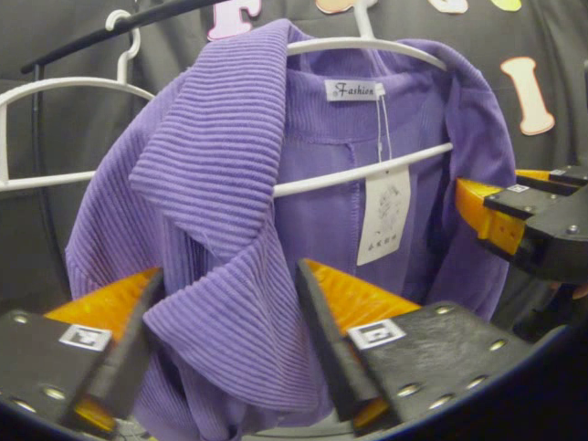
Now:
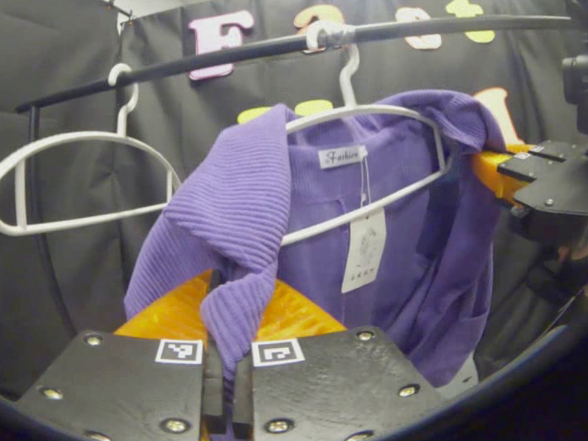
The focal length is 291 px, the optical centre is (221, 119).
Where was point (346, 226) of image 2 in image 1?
[360, 182]
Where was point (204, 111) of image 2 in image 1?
hidden
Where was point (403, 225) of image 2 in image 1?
[431, 182]
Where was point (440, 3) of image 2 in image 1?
out of view
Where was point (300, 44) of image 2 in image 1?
out of view
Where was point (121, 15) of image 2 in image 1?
out of view
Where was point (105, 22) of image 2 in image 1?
out of view
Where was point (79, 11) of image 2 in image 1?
out of view
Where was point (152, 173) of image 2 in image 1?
hidden
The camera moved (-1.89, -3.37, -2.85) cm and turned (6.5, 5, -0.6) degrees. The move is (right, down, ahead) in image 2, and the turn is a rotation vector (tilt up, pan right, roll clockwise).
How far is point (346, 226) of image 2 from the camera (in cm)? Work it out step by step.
Same point in image 1: (360, 182)
Lens distortion: too large to triangulate
Estimated depth ~ 21.5 cm
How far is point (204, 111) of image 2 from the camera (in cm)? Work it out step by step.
Same point in image 1: hidden, so can't triangulate
Estimated depth ~ 108.8 cm
